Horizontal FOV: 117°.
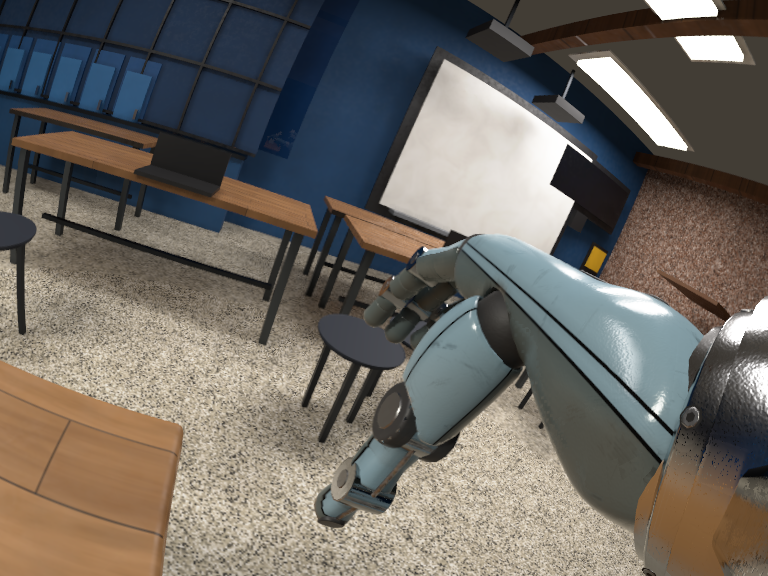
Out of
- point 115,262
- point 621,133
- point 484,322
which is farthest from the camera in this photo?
point 621,133

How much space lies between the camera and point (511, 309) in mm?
97

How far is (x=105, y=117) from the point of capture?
8.843 feet

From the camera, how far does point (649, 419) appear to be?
4.7 cm

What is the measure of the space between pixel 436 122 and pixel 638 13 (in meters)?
2.394

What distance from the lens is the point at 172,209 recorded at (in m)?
3.304

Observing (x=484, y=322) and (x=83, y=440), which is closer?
(x=484, y=322)

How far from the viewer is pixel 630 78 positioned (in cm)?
289.2

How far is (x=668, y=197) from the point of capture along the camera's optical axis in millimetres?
4695

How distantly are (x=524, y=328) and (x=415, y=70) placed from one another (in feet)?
14.669

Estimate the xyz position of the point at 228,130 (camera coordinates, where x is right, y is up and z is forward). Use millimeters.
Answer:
(-1525, 1545, 3250)

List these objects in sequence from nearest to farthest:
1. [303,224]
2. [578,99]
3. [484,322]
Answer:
[484,322], [303,224], [578,99]

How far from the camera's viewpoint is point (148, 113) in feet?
9.647

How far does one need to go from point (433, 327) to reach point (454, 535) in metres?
1.639

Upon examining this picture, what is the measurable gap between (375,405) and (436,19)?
412.7 centimetres

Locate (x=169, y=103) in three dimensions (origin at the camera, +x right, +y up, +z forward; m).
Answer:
(-2.107, 1.813, 2.967)

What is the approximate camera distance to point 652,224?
193.89 inches

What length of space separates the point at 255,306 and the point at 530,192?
3.602m

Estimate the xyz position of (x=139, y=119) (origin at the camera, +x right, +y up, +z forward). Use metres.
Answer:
(-2.408, 1.659, 2.897)

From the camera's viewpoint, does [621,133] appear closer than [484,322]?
No

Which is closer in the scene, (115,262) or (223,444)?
(223,444)

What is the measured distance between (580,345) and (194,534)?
1.320 m

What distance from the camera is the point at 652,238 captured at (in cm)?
488.4
